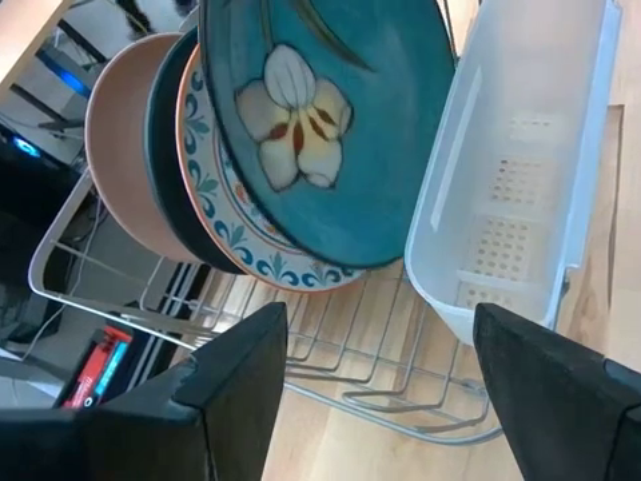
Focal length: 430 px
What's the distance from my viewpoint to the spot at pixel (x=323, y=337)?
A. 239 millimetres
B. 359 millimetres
B
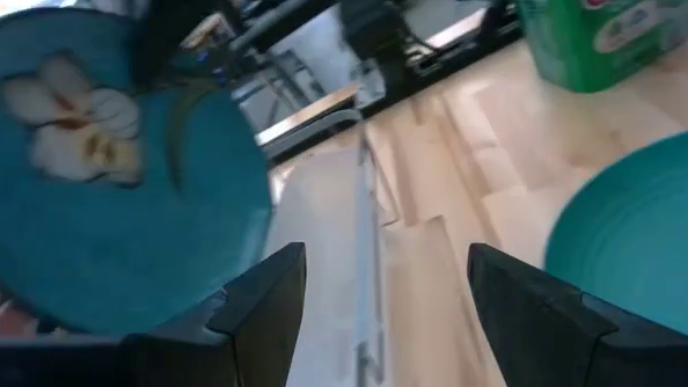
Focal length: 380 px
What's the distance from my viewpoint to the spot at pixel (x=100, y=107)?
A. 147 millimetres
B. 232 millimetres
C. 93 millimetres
B
